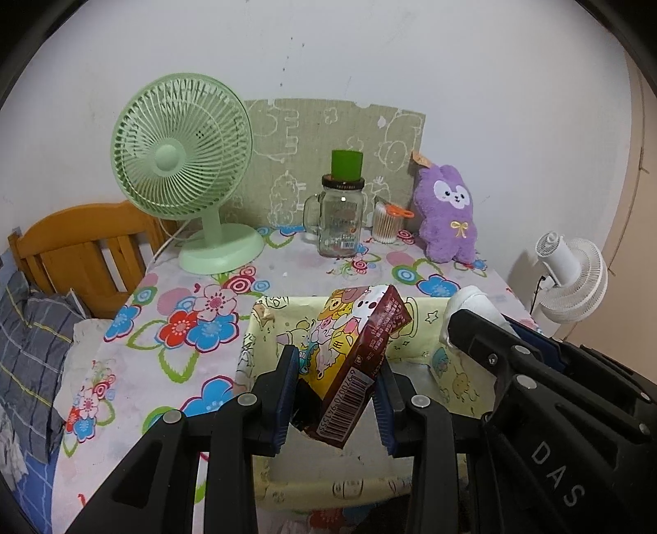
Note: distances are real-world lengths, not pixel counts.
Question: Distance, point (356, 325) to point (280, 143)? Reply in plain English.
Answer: The distance from point (356, 325) to point (280, 143) is 47.0 centimetres.

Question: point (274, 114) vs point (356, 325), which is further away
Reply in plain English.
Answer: Of point (274, 114) and point (356, 325), the one farther from the camera is point (274, 114).

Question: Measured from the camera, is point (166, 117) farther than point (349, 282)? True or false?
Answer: false

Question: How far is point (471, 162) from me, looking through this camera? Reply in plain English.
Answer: Along the camera's viewing axis, point (471, 162) is 48.2 centimetres out.

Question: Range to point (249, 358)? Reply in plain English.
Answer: Looking through the camera, point (249, 358) is about 16.0 centimetres away.

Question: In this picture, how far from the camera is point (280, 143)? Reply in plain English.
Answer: From the viewpoint of this photo, point (280, 143) is 44.0 centimetres away.

